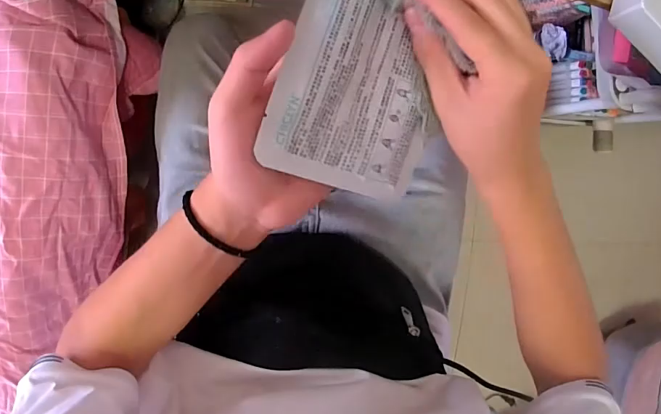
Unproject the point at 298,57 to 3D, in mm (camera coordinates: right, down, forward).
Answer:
(-17, -81, 233)

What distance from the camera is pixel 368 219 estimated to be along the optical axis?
45.9cm

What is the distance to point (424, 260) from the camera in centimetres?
46.3

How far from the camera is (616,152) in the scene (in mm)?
1236

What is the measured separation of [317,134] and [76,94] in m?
0.380

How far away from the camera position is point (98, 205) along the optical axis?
520 mm

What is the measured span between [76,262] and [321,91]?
45.3cm

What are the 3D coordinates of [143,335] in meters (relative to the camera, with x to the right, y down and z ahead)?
(-0.136, 0.095, 0.299)

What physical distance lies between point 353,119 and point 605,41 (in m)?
0.406

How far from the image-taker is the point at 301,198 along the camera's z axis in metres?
0.273

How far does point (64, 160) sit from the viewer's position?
46.2cm

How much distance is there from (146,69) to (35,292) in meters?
0.340

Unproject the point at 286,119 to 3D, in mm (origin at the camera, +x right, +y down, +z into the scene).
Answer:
(-24, -47, 240)

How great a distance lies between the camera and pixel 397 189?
28.4 centimetres

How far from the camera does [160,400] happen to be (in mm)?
337

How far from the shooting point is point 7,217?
430 millimetres
